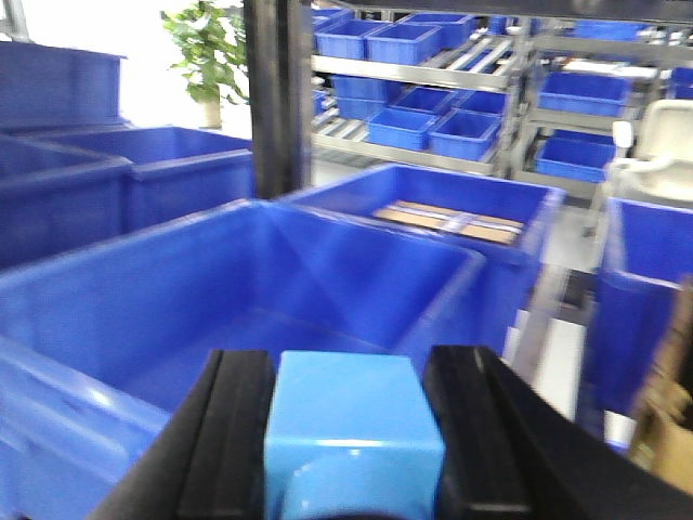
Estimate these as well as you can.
Query: Give a pixel on a blue tub, and its distance along the optical axis in centimeters.
Result: (164, 294), 57.6 cm
Query: is the light blue block closer than 20 cm to the camera
Result: yes
